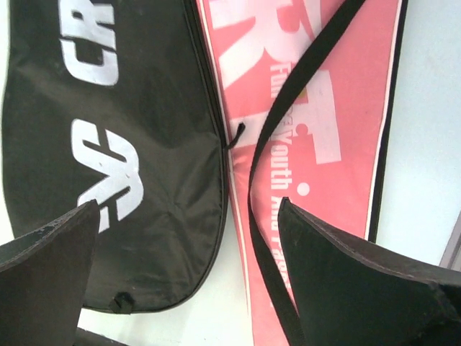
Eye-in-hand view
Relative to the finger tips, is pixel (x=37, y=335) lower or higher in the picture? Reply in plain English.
Pixel (x=37, y=335) is lower in the picture.
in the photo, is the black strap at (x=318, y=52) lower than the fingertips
No.
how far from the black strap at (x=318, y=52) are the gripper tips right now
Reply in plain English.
Straight-line range from the fingertips to the black strap at (x=318, y=52): 20.7 cm.
